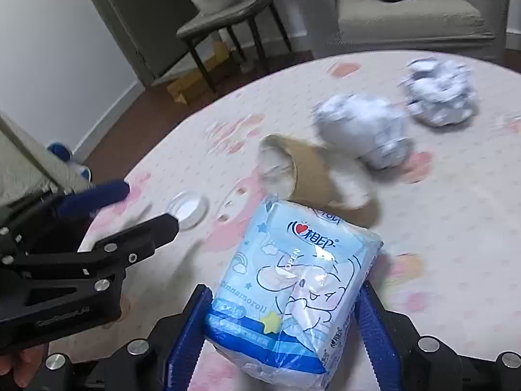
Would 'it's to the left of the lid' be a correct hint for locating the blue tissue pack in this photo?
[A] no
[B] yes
[A] no
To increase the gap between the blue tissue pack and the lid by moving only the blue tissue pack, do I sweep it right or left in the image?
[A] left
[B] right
[B] right
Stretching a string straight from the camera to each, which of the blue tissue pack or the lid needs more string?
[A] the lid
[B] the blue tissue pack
[A] the lid
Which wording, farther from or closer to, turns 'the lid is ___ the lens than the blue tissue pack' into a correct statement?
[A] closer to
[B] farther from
[B] farther from
